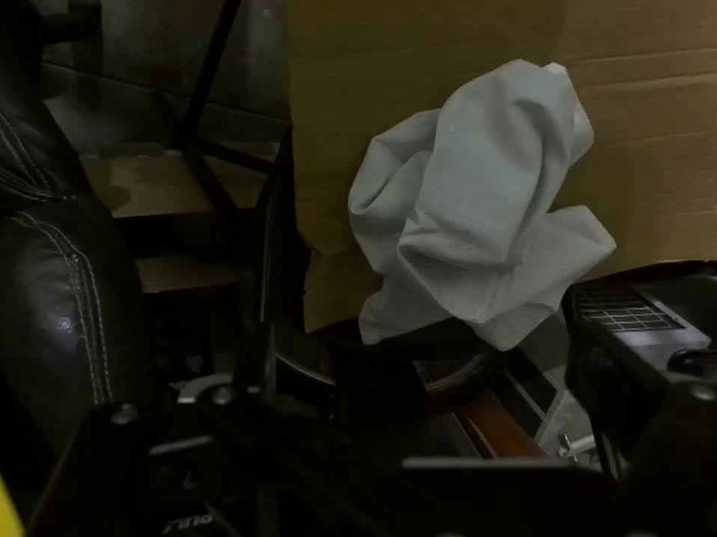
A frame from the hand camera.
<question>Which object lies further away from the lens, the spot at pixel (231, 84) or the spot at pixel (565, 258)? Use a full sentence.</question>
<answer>Looking at the spot at pixel (231, 84) and the spot at pixel (565, 258), the one further back is the spot at pixel (231, 84).</answer>
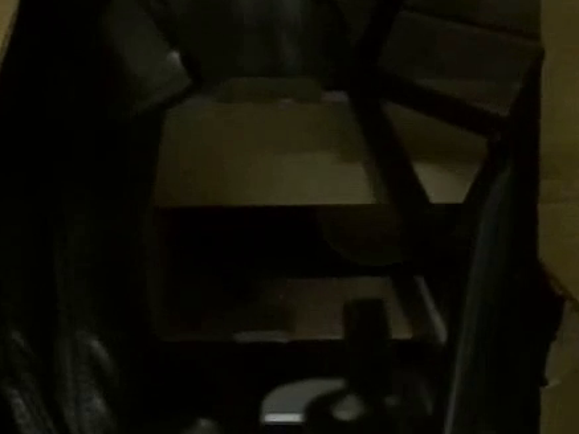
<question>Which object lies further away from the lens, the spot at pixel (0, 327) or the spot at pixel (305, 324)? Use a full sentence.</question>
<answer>Looking at the spot at pixel (0, 327) and the spot at pixel (305, 324), the one further back is the spot at pixel (305, 324).</answer>
